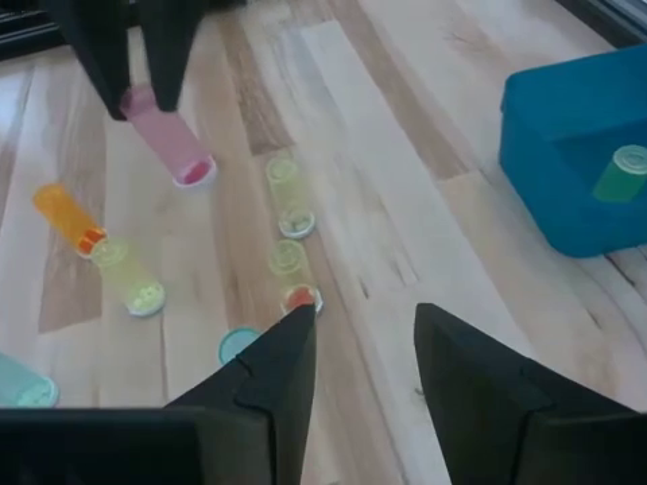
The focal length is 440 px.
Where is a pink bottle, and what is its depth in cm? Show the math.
Location: (163, 128)
Edges: (132, 86), (204, 184)
Apparent size = √((204 − 132)² + (184 − 86)²) = 122 px
Actual size ≈ 6.7 cm
Distance = focal length × actual size / apparent size = 440 × 6.7 / 122 = 24.2 cm
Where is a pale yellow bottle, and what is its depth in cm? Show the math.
Location: (127, 278)
Edges: (112, 290), (142, 265)
Apparent size = √((142 − 112)² + (290 − 265)²) = 39 px
Actual size ≈ 2.6 cm
Distance = focal length × actual size / apparent size = 440 × 2.6 / 39 = 29.3 cm
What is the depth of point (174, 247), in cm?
33.4
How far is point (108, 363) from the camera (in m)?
0.286
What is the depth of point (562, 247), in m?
0.287
